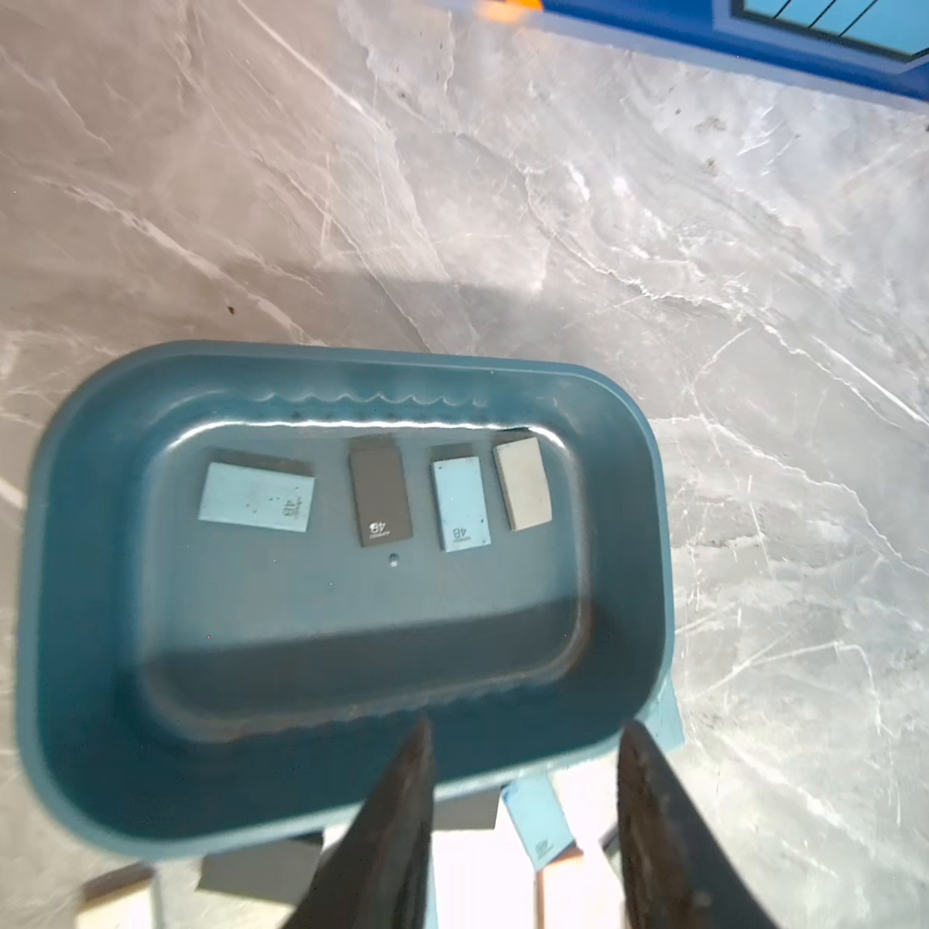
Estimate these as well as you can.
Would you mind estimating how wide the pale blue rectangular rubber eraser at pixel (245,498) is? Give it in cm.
2.4
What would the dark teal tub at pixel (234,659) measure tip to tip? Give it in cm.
24.5
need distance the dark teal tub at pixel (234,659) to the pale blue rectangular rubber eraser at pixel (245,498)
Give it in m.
0.068
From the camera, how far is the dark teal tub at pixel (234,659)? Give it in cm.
23.4
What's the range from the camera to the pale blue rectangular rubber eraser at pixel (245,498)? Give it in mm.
235
